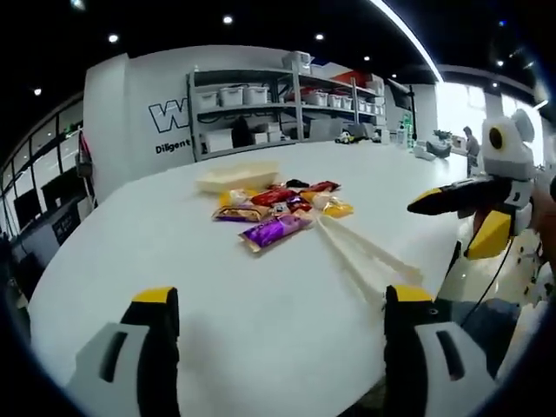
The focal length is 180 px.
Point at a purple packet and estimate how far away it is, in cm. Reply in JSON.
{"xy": [269, 232], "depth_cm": 19.9}
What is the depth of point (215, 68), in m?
1.667
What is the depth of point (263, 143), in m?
2.461
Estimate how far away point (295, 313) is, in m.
0.118
